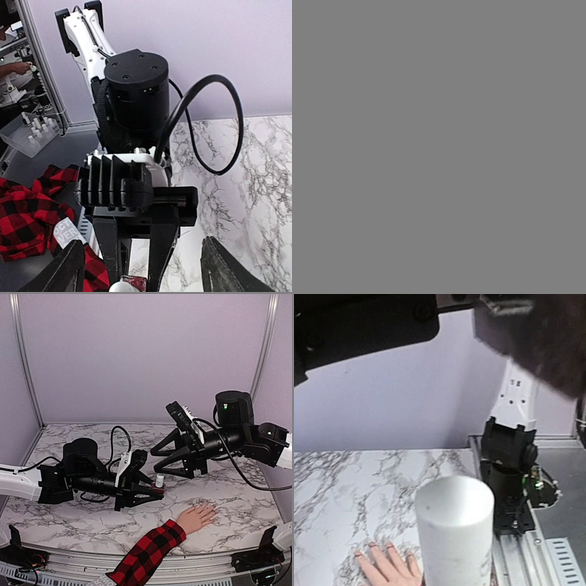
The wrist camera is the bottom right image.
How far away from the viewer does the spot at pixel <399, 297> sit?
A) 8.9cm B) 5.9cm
A
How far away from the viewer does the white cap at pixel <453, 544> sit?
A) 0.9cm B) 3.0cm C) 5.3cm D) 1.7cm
C
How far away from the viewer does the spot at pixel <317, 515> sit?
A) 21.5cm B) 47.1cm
B
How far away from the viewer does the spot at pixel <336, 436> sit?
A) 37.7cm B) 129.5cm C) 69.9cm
C
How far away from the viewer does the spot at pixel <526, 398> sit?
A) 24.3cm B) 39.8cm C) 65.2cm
B
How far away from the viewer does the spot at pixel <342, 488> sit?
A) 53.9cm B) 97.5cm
A
